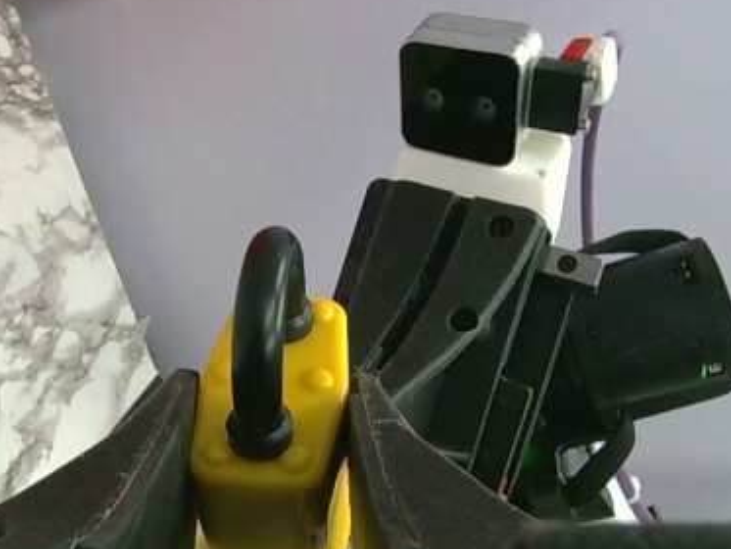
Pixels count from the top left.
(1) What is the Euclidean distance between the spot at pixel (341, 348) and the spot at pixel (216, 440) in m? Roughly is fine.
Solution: 0.03
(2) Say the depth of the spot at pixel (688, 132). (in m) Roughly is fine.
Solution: 0.68
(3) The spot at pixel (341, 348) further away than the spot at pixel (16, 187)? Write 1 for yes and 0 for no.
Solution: 0
